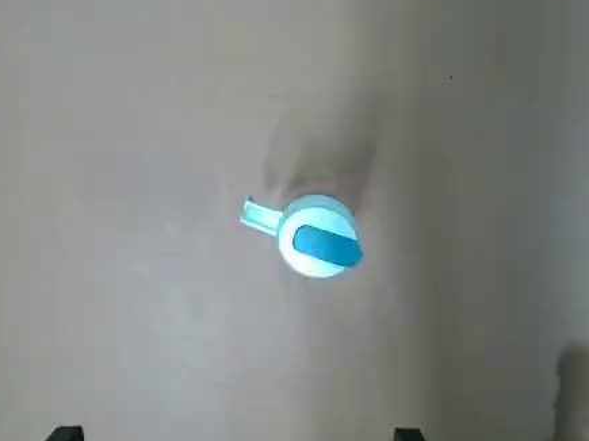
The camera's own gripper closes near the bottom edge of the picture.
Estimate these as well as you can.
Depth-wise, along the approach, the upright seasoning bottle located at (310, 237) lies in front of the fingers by 9.8 inches.
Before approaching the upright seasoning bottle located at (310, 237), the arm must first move 1.4 inches right and 1.7 inches up.
